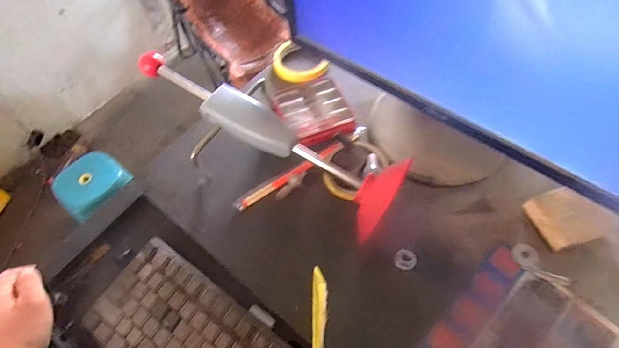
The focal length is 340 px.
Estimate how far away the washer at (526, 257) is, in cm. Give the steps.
Opposite edges: (512, 256), (538, 256)
Physical size across the line of sight ≈ 3.1 cm
Size in pixels = 538 − 512 = 26 px
Depth = focal length × physical size / size in pixels = 340 × 3.1 / 26 = 40.5 cm
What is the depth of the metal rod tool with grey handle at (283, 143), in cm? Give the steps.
Opposite edges: (136, 63), (405, 178)
Physical size across the line of sight ≈ 37.6 cm
Size in pixels = √((405 − 136)² + (178 − 63)²) = 293 px
Depth = focal length × physical size / size in pixels = 340 × 37.6 / 293 = 43.6 cm
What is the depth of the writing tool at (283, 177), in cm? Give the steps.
Opposite edges: (234, 207), (339, 143)
Physical size across the line of sight ≈ 17.3 cm
Size in pixels = √((339 − 234)² + (207 − 143)²) = 123 px
Depth = focal length × physical size / size in pixels = 340 × 17.3 / 123 = 47.8 cm
